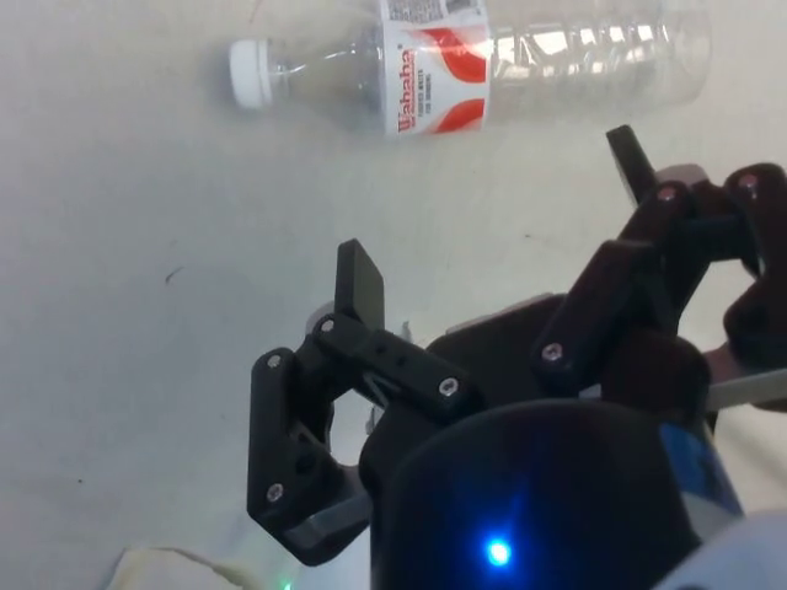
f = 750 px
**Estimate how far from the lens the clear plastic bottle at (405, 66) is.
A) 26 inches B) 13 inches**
B) 13 inches

